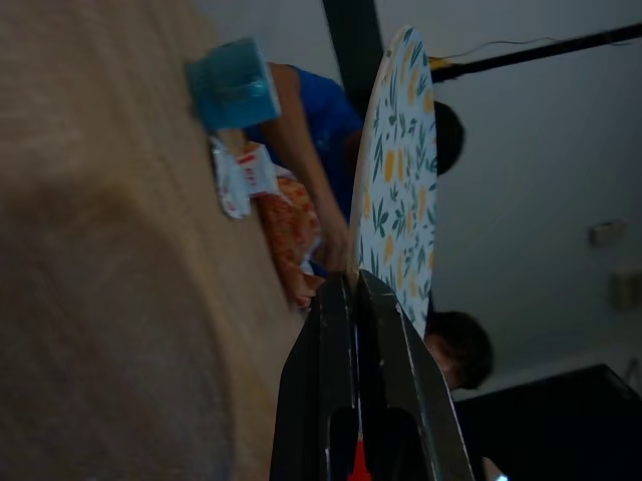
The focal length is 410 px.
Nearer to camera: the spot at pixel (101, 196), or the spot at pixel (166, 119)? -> spot at pixel (101, 196)
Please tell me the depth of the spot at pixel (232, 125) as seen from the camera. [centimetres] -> 40.4
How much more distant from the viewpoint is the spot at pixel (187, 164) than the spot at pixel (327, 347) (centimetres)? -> 24.7
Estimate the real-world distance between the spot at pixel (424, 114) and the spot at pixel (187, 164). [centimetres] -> 20.4
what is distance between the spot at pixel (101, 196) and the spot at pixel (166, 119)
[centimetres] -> 13.7
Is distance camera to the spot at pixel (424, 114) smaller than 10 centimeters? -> nope
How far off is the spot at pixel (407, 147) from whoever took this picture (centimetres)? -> 18.1
